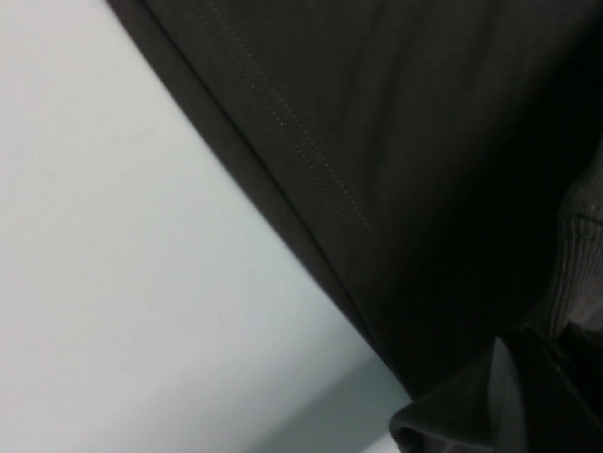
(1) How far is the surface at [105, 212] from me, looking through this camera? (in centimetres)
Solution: 22.3 cm
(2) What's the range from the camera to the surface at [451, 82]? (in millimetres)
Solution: 236 mm
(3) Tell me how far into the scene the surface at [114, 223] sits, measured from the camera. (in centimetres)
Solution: 22.4 cm
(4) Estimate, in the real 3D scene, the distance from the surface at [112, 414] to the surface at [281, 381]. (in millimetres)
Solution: 66 mm
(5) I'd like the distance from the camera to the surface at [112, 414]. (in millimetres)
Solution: 224 mm
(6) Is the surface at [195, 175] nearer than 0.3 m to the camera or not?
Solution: yes
